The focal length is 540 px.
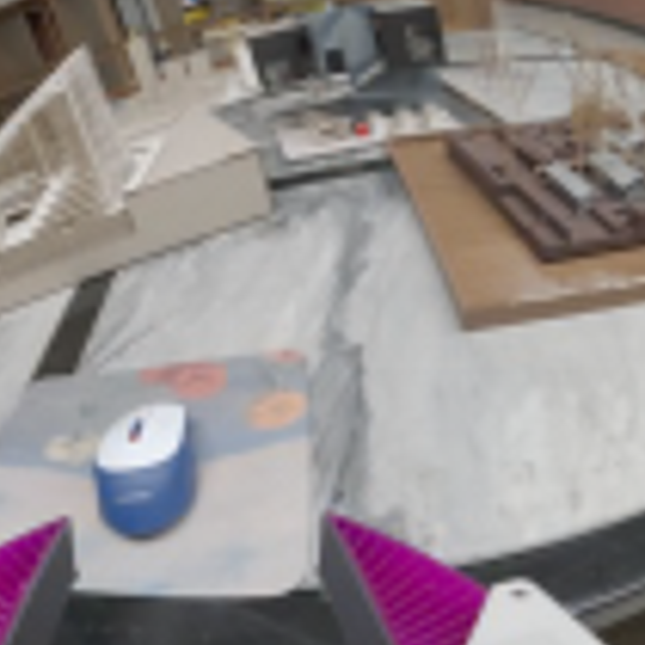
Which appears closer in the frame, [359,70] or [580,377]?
[580,377]

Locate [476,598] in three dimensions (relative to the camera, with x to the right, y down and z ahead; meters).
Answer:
(0.039, 0.061, 0.107)

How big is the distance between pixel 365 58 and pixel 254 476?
2.244 feet

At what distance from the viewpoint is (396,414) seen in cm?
36.9

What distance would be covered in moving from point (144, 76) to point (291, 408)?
1399 mm

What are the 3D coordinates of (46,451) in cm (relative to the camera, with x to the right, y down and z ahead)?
(-21.1, 10.4, 37.2)

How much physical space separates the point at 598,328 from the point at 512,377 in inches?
4.00

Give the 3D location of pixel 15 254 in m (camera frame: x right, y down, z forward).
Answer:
(-0.352, -0.081, 0.549)

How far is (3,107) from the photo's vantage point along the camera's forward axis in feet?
9.218

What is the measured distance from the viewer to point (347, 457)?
1.126 ft

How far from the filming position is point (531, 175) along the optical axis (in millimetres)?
569

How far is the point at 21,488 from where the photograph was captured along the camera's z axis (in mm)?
341

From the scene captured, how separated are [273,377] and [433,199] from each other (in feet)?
1.028

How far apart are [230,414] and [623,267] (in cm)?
37.9

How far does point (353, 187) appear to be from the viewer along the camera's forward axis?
685 mm

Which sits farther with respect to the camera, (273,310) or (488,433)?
(273,310)

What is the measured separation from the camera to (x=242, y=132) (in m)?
0.996

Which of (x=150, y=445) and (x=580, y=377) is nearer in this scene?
(x=150, y=445)

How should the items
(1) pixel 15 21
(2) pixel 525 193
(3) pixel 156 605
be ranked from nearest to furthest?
(3) pixel 156 605
(2) pixel 525 193
(1) pixel 15 21

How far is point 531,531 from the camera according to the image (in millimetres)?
276

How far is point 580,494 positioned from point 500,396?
0.099m

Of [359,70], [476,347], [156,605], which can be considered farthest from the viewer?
[359,70]

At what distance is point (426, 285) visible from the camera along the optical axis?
0.486 meters
